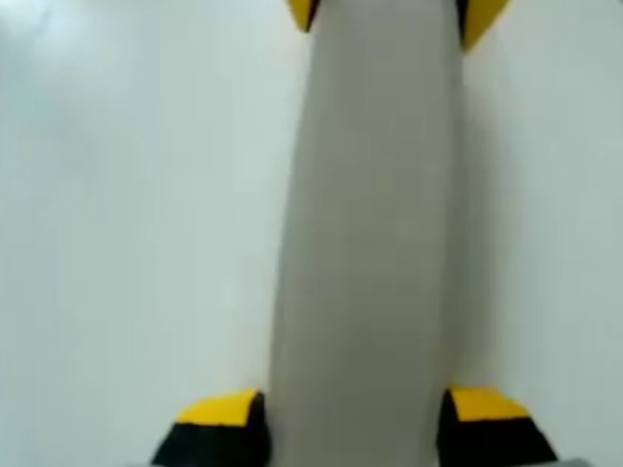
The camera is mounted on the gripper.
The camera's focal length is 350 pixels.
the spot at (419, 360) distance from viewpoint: 8.9 centimeters
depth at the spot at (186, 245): 14.6 centimeters
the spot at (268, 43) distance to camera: 16.4 centimeters
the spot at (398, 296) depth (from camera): 9.2 centimeters
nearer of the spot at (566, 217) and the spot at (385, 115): the spot at (385, 115)
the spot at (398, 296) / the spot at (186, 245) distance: 9.8 centimeters
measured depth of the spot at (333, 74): 10.5 centimeters
